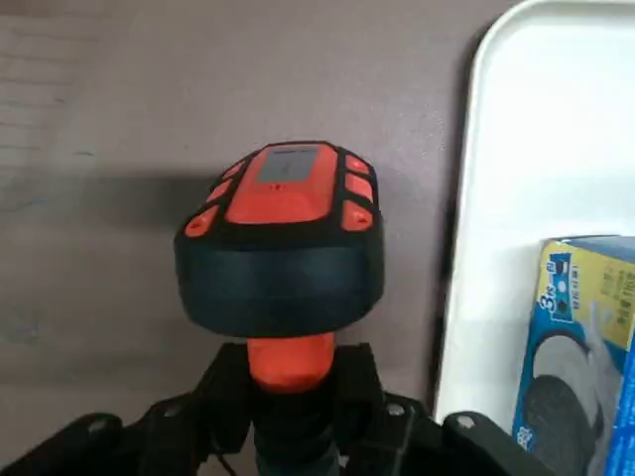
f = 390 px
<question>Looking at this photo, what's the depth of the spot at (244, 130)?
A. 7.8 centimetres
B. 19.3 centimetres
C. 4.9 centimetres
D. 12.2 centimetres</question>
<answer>B.</answer>
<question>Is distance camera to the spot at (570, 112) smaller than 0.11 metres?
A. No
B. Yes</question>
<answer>A.</answer>
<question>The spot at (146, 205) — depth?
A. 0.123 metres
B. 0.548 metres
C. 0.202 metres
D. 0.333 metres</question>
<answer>C.</answer>
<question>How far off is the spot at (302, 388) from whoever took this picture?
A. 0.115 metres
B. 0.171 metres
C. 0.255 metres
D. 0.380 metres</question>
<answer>A.</answer>
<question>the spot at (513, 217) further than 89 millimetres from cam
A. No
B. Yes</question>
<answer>B.</answer>
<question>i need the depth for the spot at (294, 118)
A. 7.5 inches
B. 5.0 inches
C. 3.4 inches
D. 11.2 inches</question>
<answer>A.</answer>
